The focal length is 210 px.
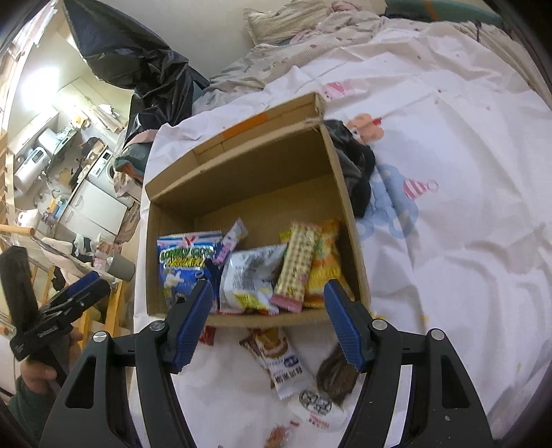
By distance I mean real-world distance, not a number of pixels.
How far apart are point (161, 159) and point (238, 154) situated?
17.54 inches

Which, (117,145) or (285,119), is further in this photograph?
(117,145)

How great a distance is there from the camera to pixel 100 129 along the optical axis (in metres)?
2.05

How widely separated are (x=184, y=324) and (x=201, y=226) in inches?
12.35

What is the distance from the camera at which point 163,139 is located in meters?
0.58

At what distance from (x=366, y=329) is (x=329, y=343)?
0.545 feet

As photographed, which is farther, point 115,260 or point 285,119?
point 115,260

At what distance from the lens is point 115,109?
7.417 ft

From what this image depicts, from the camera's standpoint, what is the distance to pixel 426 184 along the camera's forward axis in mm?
219

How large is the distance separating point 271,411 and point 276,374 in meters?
0.07

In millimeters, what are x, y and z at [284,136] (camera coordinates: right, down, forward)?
(18, -98, 210)

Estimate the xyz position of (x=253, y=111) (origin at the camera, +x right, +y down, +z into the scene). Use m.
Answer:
(-0.046, -0.397, 0.640)

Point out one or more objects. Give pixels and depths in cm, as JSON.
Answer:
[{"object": "blue snack bag", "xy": [182, 265], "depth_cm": 27.1}, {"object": "wafer pack", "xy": [298, 261], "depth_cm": 22.4}, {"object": "dark cloth", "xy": [355, 165], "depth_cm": 26.1}, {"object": "open cardboard box", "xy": [241, 172], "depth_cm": 26.5}, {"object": "silver packet", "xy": [251, 279], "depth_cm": 23.6}, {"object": "yellow packet", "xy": [324, 265], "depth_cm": 21.4}]

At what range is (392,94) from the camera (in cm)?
31.8

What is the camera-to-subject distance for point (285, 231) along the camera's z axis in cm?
29.4

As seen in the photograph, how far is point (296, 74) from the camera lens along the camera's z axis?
0.61 metres

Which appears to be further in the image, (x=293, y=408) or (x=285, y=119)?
(x=285, y=119)

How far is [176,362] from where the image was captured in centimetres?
6.1
